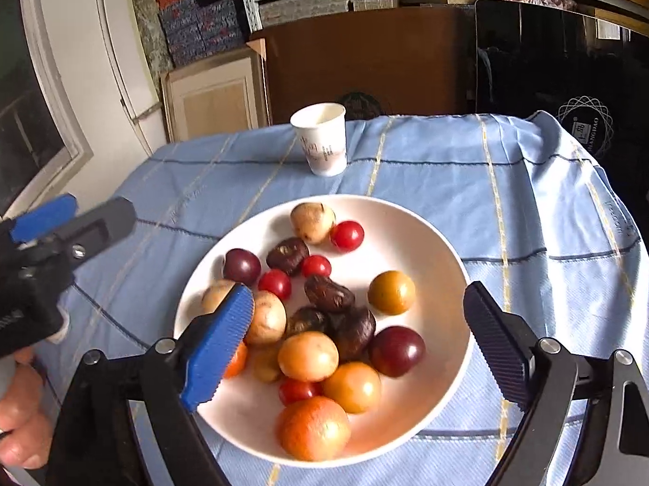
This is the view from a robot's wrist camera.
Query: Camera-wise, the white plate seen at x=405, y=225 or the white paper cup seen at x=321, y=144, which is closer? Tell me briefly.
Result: Looks like the white plate.
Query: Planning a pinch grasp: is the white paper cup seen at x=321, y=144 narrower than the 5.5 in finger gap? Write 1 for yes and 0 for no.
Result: 1
